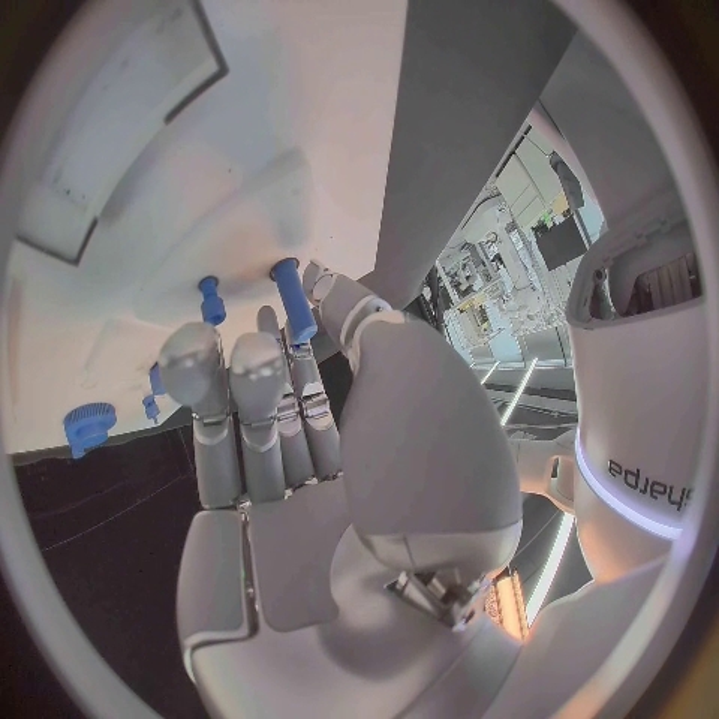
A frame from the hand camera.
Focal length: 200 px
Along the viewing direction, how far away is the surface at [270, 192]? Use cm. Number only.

7.7

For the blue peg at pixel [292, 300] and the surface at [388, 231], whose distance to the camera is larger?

surface at [388, 231]

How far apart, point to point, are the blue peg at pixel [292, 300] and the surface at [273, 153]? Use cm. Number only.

6.7

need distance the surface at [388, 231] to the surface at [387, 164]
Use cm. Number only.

7.6

